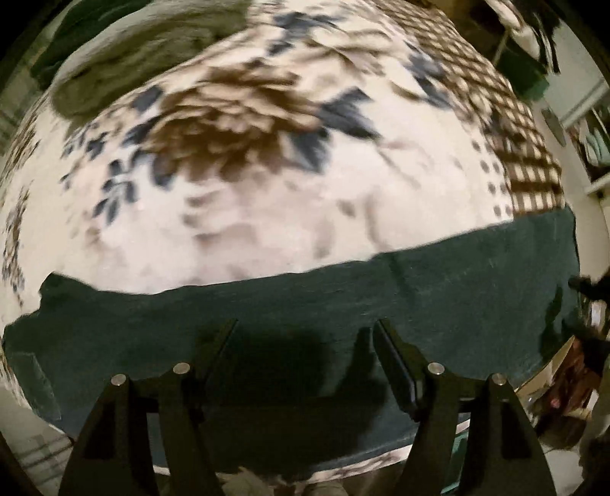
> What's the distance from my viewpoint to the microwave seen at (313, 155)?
No microwave in view.
> Can you see a floral blanket? (Y/N)
Y.
> Looking at this photo, what's the depth of the point at (161, 223)?
0.167m.
